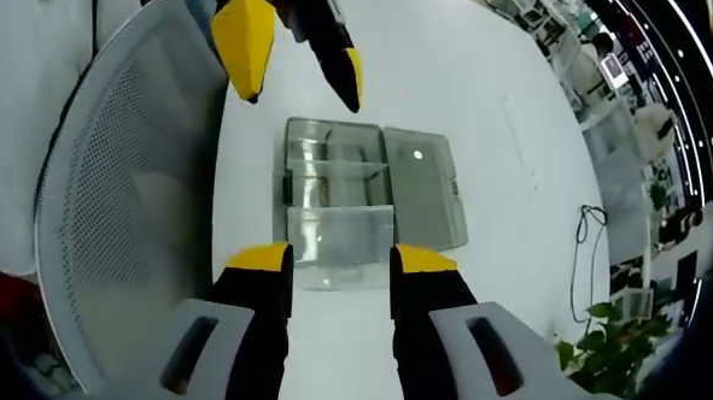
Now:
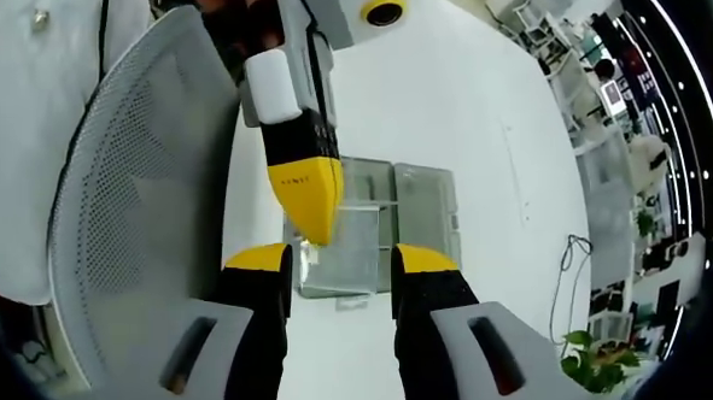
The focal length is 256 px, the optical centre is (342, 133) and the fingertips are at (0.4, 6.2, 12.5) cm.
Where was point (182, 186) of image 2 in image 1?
[171, 165]
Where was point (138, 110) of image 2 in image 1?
[129, 81]
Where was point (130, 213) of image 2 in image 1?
[119, 194]
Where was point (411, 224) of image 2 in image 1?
[407, 190]
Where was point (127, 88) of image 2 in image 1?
[118, 61]
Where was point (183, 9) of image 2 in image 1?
out of view
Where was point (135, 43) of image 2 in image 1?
[125, 24]
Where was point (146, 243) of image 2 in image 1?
[136, 232]
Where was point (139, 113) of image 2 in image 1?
[130, 85]
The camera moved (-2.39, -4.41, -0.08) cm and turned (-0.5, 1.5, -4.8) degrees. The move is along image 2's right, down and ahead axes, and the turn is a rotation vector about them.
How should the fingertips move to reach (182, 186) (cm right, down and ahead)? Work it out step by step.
Match in image 1: (171, 165)
Lens distortion: too large to triangulate
Estimated depth ≈ 23.1 cm
Right of the camera ≈ -17.1 cm
Down from the camera ≈ 5.6 cm
From the fingertips = (right, down, depth) - fingertips = (-17.1, 5.6, 23.1) - (0.4, 6.2, 12.5) = (-17.5, -0.6, 10.6) cm
Between the fingers? no
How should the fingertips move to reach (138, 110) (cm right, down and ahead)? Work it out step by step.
Match in image 1: (129, 81)
Lens distortion: too large to triangulate
Estimated depth ≈ 16.8 cm
Right of the camera ≈ -17.6 cm
Down from the camera ≈ -2.0 cm
From the fingertips = (right, down, depth) - fingertips = (-17.6, -2.0, 16.8) - (0.4, 6.2, 12.5) = (-18.0, -8.2, 4.3) cm
Between the fingers? no
